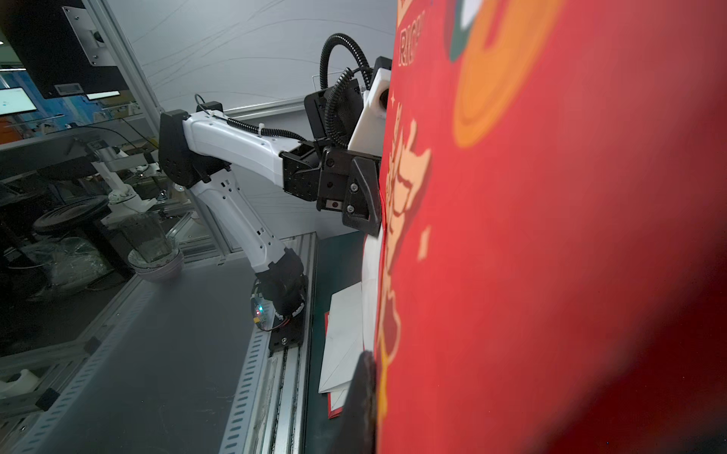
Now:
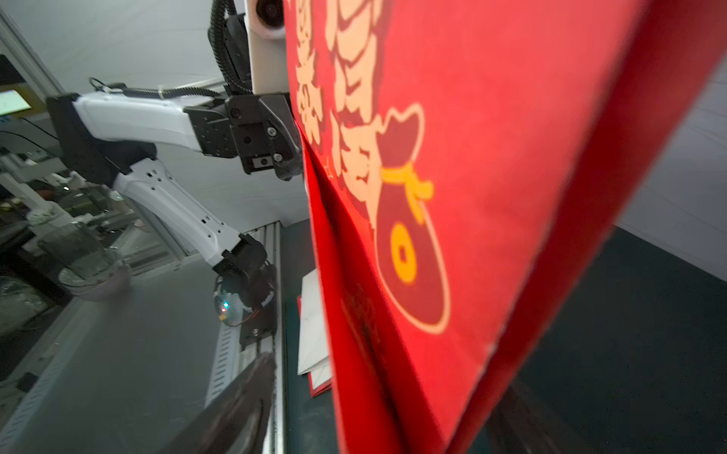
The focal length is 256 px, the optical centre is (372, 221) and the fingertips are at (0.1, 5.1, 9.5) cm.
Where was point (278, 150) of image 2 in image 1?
[353, 203]
